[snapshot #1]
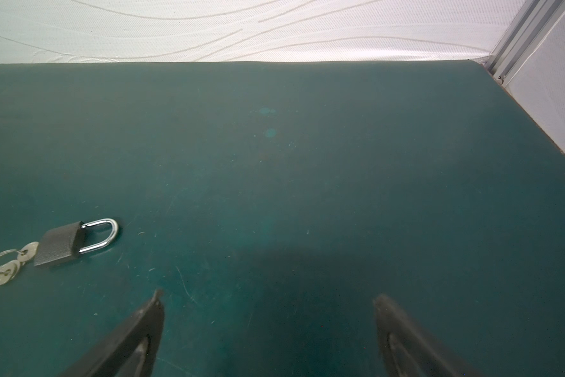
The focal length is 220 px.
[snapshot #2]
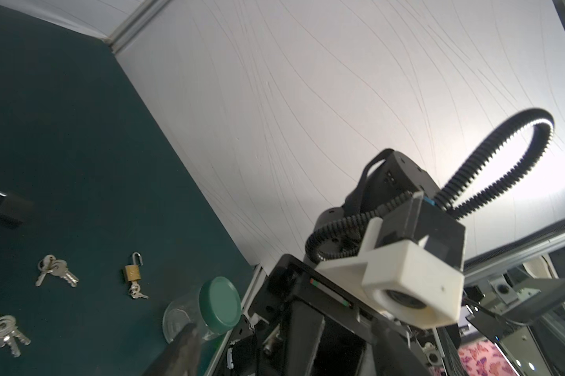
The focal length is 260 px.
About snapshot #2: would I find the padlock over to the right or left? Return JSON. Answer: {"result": "left"}
